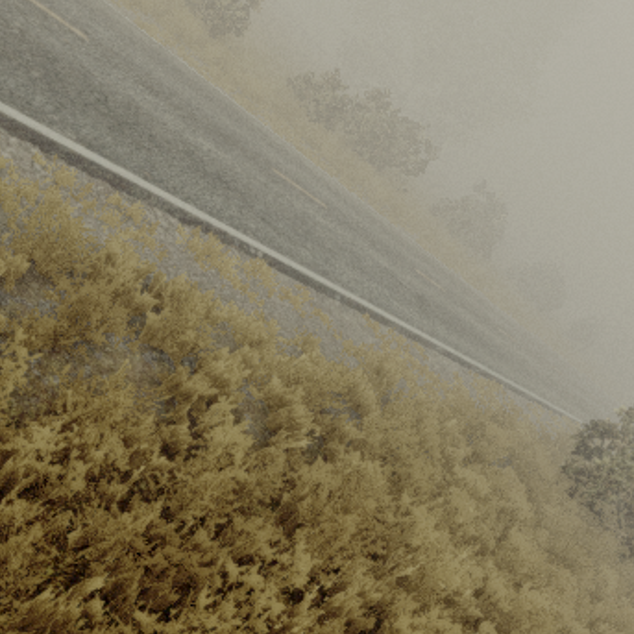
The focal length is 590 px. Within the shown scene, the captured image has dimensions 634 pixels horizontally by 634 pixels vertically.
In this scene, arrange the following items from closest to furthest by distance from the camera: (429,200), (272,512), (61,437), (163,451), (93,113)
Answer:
(61,437)
(163,451)
(272,512)
(93,113)
(429,200)

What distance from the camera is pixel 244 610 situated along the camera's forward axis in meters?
3.96

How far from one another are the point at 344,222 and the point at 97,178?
792cm

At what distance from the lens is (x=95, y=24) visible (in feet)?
37.0

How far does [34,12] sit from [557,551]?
445 inches

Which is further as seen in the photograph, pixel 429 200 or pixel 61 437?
pixel 429 200

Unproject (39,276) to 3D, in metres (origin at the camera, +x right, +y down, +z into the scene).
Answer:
(-2.34, -0.30, 5.46)

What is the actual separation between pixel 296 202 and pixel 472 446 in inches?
242

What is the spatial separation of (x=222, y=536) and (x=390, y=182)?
2333 cm

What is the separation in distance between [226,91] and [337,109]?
7889 millimetres

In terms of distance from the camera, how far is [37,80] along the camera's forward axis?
7.93 m

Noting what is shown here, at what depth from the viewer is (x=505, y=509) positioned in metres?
9.06

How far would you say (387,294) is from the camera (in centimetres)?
1306

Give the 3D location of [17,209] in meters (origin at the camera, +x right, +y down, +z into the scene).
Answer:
(-2.67, -0.91, 5.89)

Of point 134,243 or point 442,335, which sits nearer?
point 134,243

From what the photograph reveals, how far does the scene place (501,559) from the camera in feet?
25.5

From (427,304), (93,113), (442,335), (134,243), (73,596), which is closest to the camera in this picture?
(73,596)

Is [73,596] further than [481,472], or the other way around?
[481,472]

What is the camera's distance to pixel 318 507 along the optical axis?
533 centimetres

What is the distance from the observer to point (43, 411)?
4.29 metres

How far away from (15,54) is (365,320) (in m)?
6.30

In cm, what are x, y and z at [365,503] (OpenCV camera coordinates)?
(47, 178, 539)
